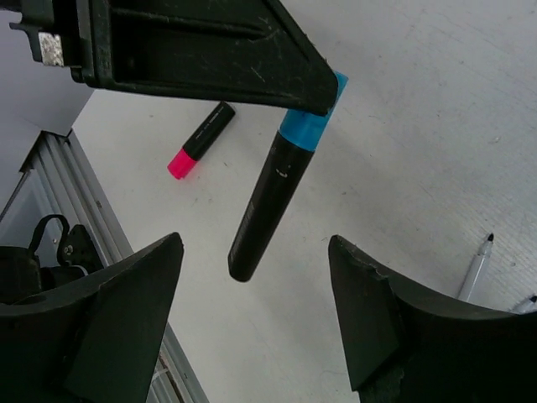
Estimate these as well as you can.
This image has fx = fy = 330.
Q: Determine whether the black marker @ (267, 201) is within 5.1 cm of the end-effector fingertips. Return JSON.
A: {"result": true}
